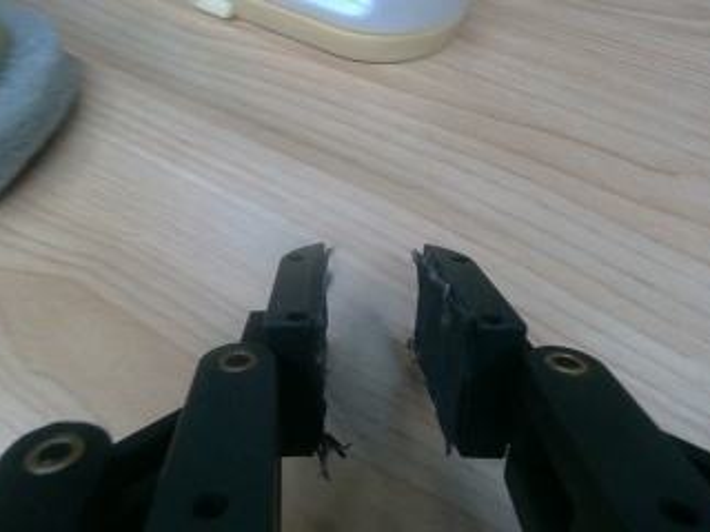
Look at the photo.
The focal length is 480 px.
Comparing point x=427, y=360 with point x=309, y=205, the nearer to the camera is point x=427, y=360.
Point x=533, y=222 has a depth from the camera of 14.0 centimeters.
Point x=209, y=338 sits 11.5 centimeters from the camera.
